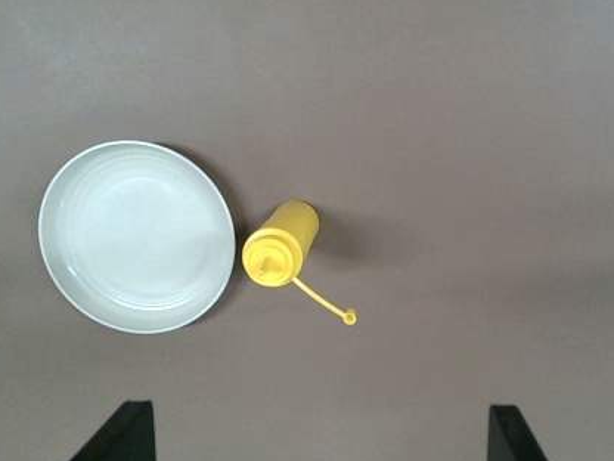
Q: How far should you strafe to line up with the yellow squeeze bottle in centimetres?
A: From here, 4.9 centimeters to the left.
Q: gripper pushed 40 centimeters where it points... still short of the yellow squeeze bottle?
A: No
